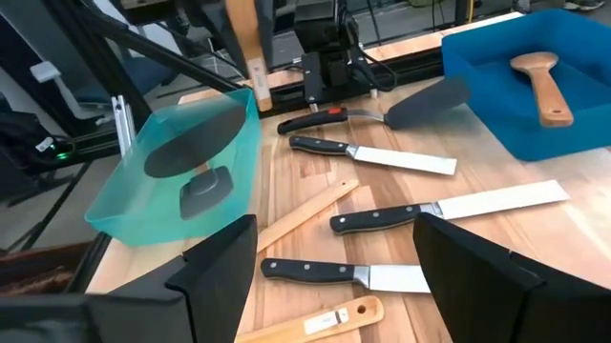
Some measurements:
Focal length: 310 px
(1) If the end effector should aim straight at the wooden spatula at (305, 327), what in-plane move is needed? In centimeters, please.
Solution: The offset is 1.6 centimetres left and 17.2 centimetres down.
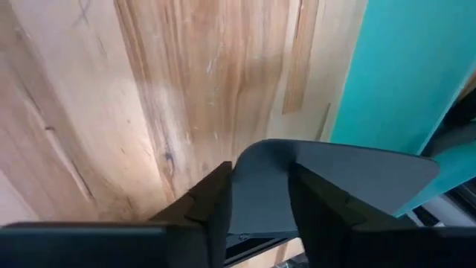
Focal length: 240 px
(2) If the end effector should aim straight at the grey spatula blade at (335, 175), what in-plane move is needed? In centimeters, please.
Solution: The offset is 3.3 centimetres right and 0.2 centimetres up.
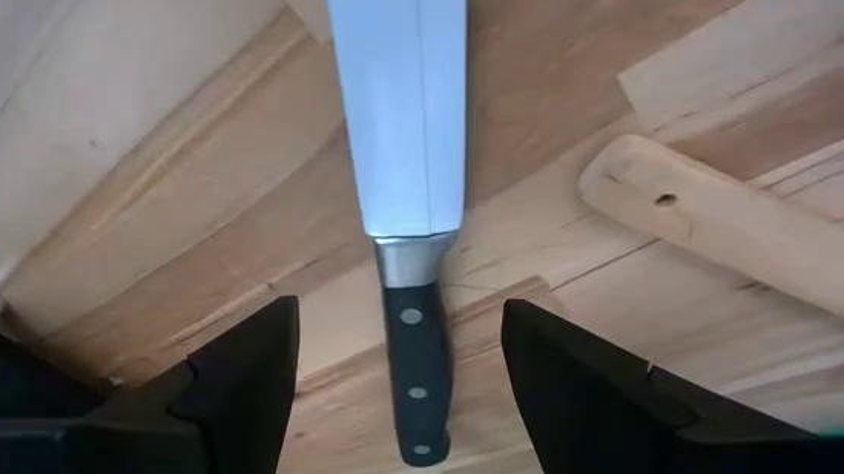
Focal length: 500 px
(3) If the end effector should aim straight at the black-handled steel knife at (402, 194), what in-plane move is needed? In centimeters, please.
Solution: The offset is 0.1 centimetres right and 2.6 centimetres up.
